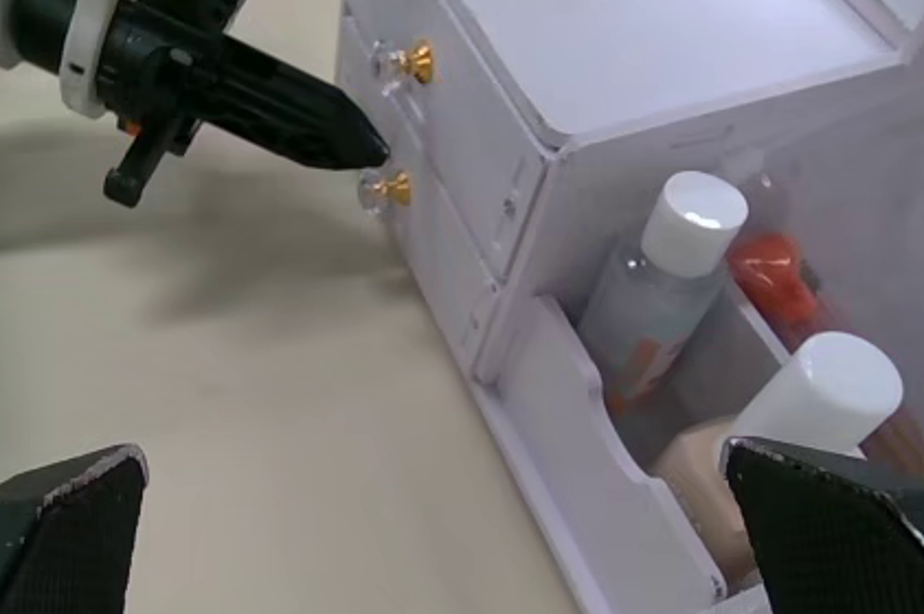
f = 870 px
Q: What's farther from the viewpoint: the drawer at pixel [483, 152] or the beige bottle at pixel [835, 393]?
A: drawer
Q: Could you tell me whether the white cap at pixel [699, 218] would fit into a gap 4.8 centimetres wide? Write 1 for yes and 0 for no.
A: 1
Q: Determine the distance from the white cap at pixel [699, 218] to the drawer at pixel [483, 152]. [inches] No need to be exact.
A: 3
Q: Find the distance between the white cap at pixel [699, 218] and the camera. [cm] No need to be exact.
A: 23
